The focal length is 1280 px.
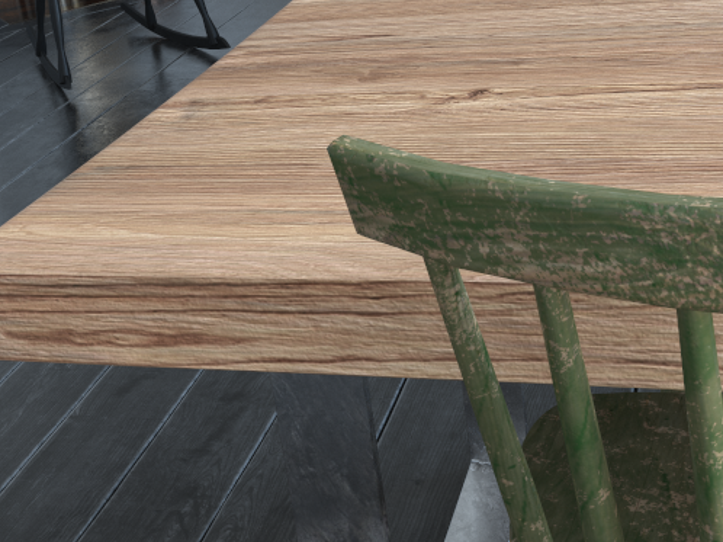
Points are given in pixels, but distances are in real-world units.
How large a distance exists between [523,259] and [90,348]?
0.33 metres

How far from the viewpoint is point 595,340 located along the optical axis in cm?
69

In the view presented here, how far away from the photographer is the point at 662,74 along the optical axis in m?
0.99

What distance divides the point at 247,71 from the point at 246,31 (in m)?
3.13

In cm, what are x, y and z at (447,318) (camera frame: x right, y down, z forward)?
(4, 2, 63)

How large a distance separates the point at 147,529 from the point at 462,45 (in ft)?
3.03

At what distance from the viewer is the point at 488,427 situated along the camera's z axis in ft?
2.19

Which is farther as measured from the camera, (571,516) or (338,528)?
(338,528)

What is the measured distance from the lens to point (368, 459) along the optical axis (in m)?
1.09

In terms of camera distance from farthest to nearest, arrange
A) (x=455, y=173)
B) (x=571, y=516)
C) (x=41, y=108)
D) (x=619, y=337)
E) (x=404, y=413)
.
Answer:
(x=41, y=108) > (x=404, y=413) > (x=571, y=516) > (x=619, y=337) > (x=455, y=173)

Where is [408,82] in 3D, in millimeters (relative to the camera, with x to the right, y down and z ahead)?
(39, -156, 1053)

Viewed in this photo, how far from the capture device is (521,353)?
2.32 ft

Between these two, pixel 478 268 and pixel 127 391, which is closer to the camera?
pixel 478 268

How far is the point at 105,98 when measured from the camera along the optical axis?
3.69 m

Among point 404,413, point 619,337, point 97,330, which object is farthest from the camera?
point 404,413

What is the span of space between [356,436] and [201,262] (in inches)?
14.4

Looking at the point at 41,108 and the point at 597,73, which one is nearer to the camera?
the point at 597,73

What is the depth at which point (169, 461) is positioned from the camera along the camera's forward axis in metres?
1.92

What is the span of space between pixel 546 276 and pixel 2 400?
1.72 m

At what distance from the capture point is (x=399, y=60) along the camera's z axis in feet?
3.67

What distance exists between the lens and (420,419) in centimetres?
194

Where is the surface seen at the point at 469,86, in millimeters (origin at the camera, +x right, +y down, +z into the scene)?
(87, -148, 1022)

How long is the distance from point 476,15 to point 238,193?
457 mm
